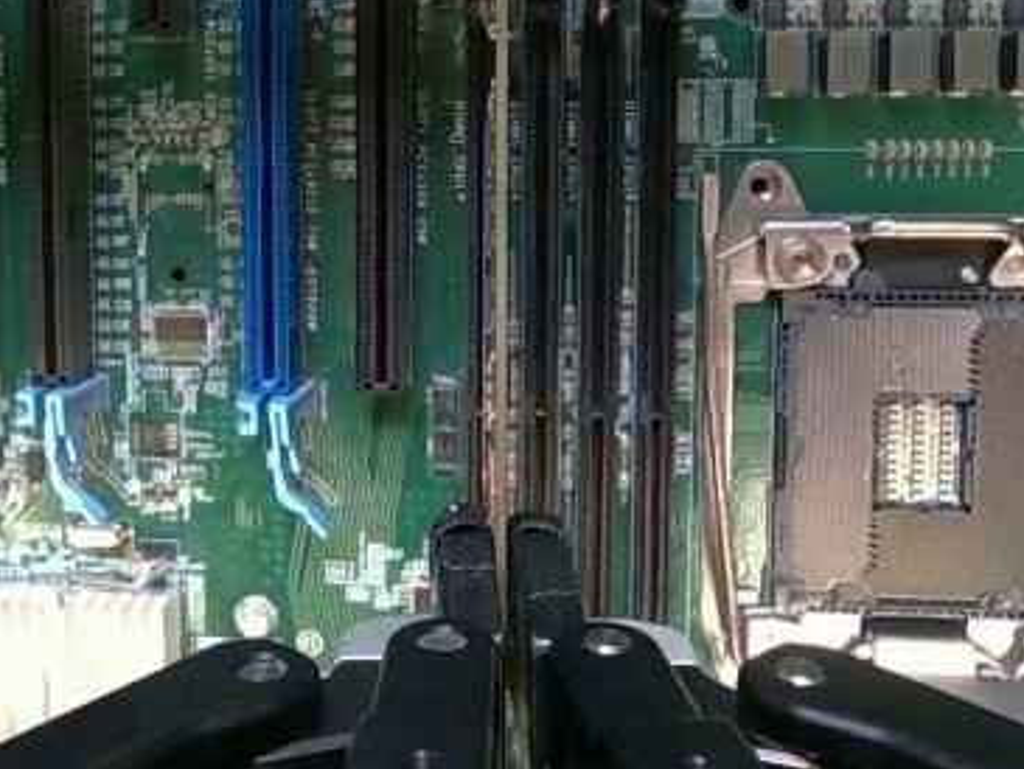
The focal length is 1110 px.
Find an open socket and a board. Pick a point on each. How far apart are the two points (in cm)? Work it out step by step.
Open socket: pixel (927, 439), depth ≈ 19.5 cm
Board: pixel (180, 276), depth ≈ 20.9 cm
Offset across the image ≈ 13.8 cm
Depth offset = 20.9 - 19.5 = 1.4 cm
Distance = √(offset across the image² + depth offset²) = √(13.8² + 1.4²) = 13.9 cm
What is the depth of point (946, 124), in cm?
19.3
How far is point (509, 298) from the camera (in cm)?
20.0
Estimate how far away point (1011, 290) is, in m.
0.192
